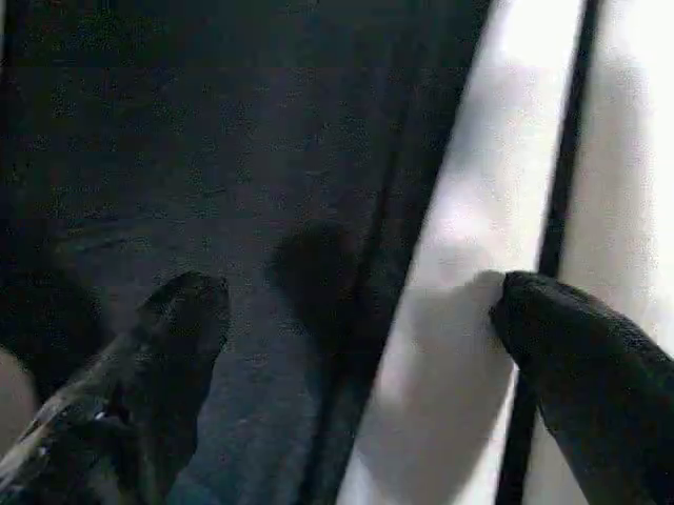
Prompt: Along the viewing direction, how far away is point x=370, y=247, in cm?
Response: 16.0

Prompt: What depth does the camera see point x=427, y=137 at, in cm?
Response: 17.3

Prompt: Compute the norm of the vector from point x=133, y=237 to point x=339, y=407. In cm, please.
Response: 10.2

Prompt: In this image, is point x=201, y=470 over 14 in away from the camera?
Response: Nope

